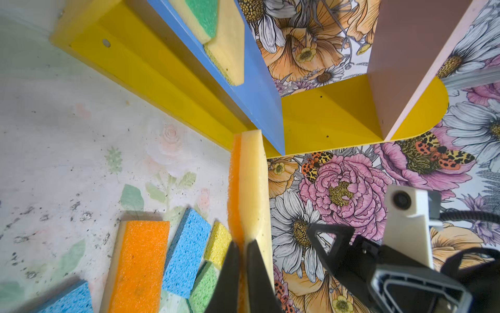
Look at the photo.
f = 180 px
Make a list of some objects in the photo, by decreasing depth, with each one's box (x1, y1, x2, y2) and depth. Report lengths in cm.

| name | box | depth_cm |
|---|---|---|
| yellow sponge | [204, 221, 232, 270] | 40.0 |
| green sponge | [188, 262, 218, 313] | 33.1 |
| blue sponge | [162, 208, 211, 299] | 31.0 |
| yellow and blue shelf | [51, 0, 448, 157] | 29.2 |
| yellow sponge | [204, 0, 245, 86] | 21.7 |
| green sponge | [169, 0, 218, 44] | 17.9 |
| yellow sponge | [228, 130, 274, 313] | 9.1 |

